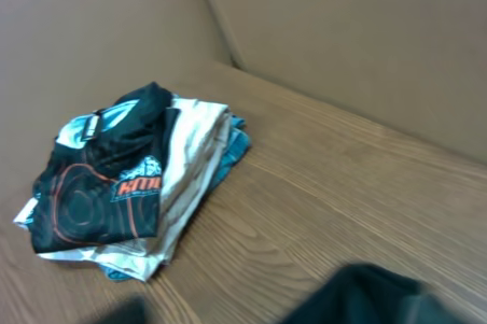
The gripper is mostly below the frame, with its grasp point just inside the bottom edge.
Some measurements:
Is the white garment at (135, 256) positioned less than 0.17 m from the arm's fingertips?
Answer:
no
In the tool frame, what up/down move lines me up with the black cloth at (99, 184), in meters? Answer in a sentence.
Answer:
The gripper's vertical error to the black cloth at (99, 184), expressed in its own frame, is 0.108 m down.
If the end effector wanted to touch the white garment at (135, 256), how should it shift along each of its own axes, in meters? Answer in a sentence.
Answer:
The TCP reaches the white garment at (135, 256) after a tool-frame translation of 0.186 m to the left, 0.199 m down and 0.294 m forward.
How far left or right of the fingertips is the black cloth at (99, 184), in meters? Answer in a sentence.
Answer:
Seen from the wrist camera, the black cloth at (99, 184) is offset from the fingertips by 0.223 m to the left.
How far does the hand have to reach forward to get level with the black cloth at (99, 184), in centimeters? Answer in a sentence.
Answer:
The gripper's remaining advance to be level with the black cloth at (99, 184) is 31.7 cm.
